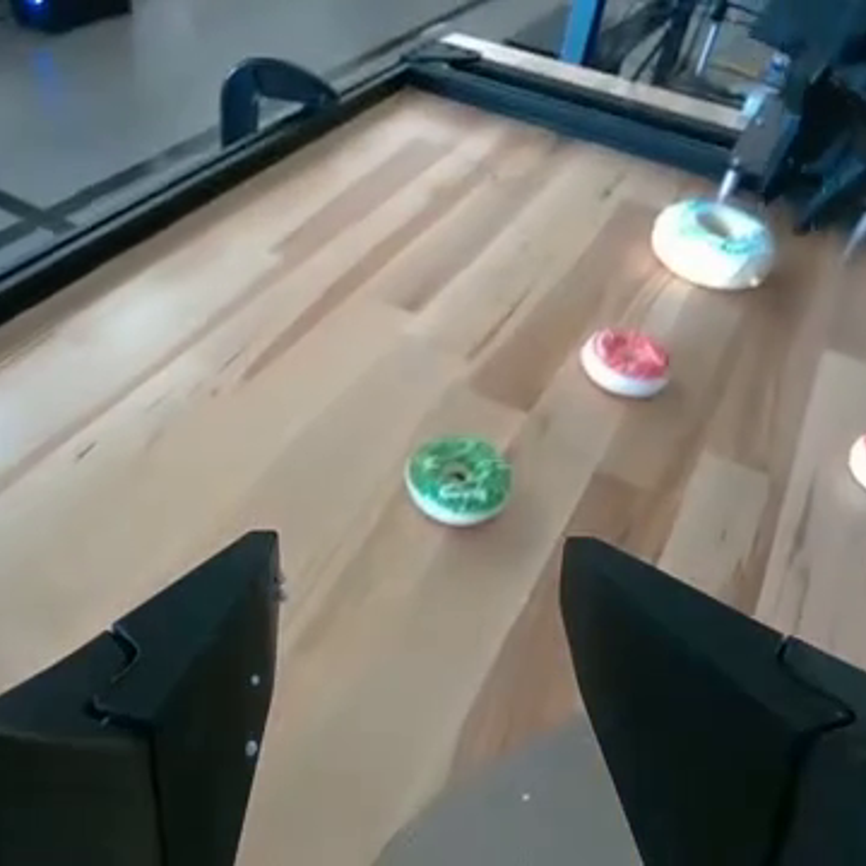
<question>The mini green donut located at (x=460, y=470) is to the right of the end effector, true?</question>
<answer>yes</answer>
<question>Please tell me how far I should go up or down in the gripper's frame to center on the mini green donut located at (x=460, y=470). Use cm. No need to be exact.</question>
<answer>Shift 8 centimeters down.</answer>
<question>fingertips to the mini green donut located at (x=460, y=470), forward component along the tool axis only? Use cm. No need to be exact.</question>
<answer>Around 24 centimeters to go.</answer>
